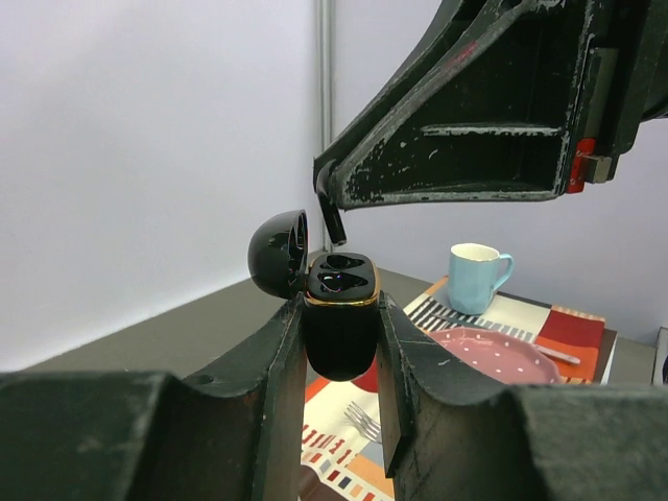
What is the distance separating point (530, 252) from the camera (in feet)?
2.52

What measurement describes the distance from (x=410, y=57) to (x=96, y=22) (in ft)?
2.07

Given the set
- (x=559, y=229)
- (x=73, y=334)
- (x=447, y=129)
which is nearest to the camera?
(x=447, y=129)

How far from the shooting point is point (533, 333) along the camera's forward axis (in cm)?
66.1

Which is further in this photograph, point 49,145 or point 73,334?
point 73,334

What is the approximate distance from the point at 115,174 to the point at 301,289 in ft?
2.14

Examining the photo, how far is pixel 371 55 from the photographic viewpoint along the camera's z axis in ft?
2.88

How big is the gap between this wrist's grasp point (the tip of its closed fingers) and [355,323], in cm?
3.3

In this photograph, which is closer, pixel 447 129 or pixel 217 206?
pixel 447 129

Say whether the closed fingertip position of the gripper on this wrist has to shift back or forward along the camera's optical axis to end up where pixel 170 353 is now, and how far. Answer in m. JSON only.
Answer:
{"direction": "forward", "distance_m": 0.470}

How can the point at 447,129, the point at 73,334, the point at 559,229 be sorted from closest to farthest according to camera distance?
1. the point at 447,129
2. the point at 73,334
3. the point at 559,229

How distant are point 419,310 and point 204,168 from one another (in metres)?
0.48

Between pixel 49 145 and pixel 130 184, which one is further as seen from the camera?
pixel 130 184

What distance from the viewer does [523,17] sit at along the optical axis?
0.410ft

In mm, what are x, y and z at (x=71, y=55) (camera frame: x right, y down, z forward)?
(-380, -277, 571)

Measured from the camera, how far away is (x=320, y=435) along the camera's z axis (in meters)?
0.46

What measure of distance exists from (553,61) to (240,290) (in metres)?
0.75

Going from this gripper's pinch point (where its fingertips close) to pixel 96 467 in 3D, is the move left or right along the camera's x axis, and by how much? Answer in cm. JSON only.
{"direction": "left", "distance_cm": 1.9}

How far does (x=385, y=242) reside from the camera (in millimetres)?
979

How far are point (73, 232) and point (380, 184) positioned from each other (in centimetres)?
64.5

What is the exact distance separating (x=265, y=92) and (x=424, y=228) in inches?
17.49

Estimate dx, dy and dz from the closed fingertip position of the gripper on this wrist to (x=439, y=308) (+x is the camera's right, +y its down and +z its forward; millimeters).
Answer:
(181, 85, 590)

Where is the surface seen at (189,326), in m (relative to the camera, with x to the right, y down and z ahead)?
(-0.256, 0.128, 0.693)

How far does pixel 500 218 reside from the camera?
2.593 feet

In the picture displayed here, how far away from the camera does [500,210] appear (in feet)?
2.58

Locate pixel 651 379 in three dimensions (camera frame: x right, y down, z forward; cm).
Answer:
(43.2, 17.7, 55.7)

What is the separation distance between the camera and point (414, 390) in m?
0.07
